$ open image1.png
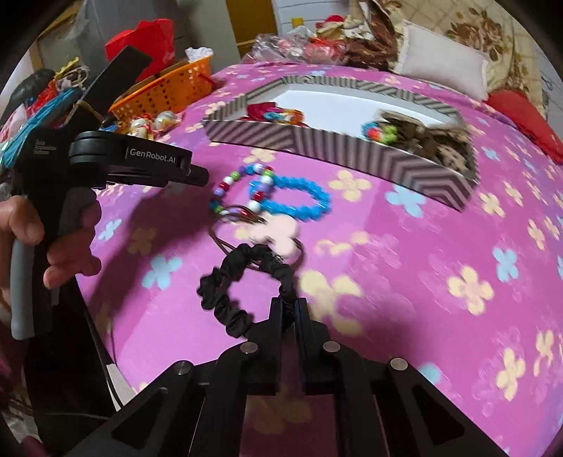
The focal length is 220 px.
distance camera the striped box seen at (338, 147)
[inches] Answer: 7.1 inches.
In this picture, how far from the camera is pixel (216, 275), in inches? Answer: 5.8 inches.
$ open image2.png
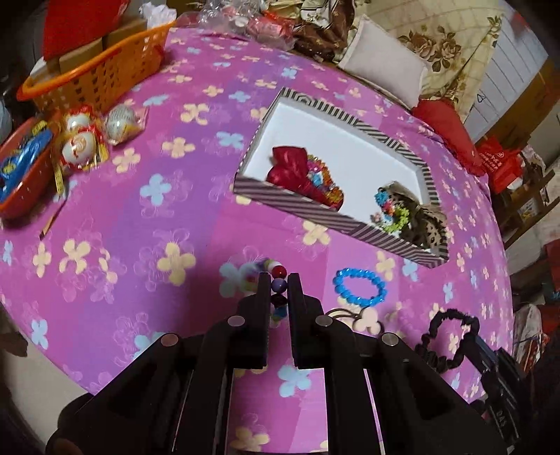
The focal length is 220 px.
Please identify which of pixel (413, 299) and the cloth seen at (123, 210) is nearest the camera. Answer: The cloth seen at (123, 210).
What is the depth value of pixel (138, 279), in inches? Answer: 6.8 inches.
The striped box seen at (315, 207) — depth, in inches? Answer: 8.9 inches.
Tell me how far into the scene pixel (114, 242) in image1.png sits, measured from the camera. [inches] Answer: 7.8 inches.
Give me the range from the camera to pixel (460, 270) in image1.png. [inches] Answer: 4.8 inches.
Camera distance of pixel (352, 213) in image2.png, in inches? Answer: 11.1 inches.
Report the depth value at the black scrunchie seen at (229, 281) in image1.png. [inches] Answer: 5.9 inches.
